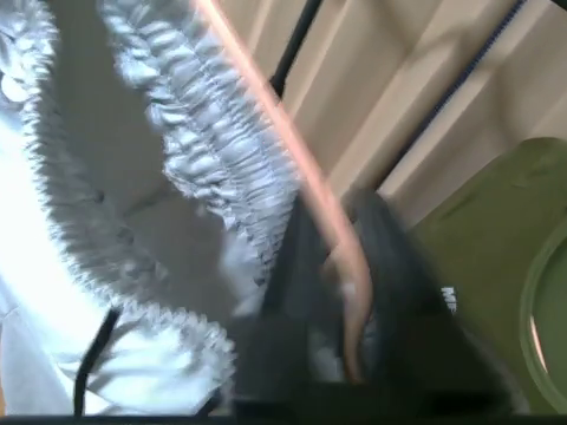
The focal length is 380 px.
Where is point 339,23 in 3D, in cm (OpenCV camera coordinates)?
(9.8, -32.8, 65.8)

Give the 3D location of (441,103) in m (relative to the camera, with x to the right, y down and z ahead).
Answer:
(0.225, -0.156, 0.534)

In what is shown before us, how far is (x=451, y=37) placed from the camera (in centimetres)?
49.4

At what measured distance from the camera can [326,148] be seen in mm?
710

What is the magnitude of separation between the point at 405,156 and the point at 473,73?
5.82 inches

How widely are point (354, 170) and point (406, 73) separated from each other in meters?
0.188

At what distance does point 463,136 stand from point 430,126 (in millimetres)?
48

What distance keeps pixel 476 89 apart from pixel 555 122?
10.5 centimetres

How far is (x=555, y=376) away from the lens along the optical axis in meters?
0.296

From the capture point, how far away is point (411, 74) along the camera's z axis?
54.3 centimetres

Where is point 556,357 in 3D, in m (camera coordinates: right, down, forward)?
(0.228, 0.121, 0.302)

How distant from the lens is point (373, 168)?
644 mm

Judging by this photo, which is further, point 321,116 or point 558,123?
point 321,116

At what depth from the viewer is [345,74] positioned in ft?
2.015

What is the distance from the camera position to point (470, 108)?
0.502 m

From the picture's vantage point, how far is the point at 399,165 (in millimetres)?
591

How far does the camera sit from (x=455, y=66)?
1.685ft

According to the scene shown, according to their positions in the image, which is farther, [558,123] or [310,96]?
[310,96]

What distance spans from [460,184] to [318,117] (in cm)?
27.5

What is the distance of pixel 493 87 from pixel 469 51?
6.1 cm
